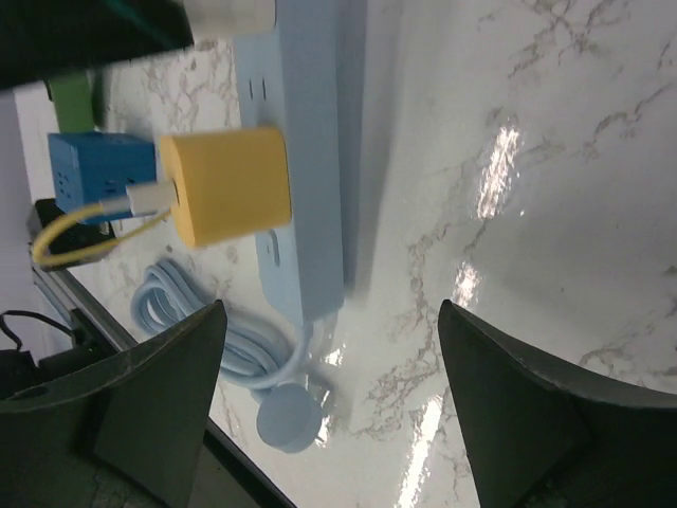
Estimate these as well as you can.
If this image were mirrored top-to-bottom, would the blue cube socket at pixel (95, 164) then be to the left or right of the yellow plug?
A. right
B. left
B

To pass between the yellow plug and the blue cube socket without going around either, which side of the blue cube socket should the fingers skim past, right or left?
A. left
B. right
B

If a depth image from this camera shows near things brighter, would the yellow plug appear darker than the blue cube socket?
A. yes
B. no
B

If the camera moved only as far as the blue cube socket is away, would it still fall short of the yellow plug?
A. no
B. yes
A

